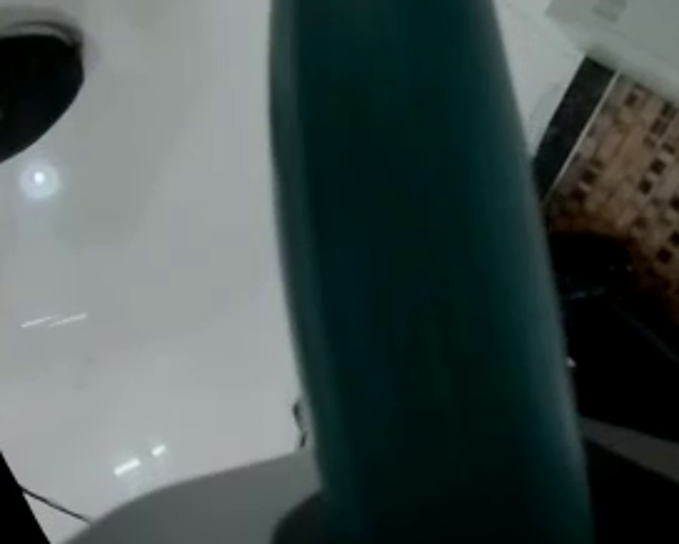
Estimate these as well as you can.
### which is deeper the surface at (263, 6) or the surface at (662, 335)
the surface at (662, 335)

### Depth to the surface at (220, 163), please. A rough figure will do.
about 50 cm

### How far into the scene is the surface at (540, 165), counting from the camera? A rough figure will do.
about 107 cm

### What depth does the camera see the surface at (677, 6) at? A rough figure will do.
about 41 cm

### the camera and the surface at (268, 393) less than 240 cm apart? Reply YES or NO.
YES

### Work out how far the surface at (662, 335) is from the surface at (220, 163). A rough figure will do.
about 102 cm

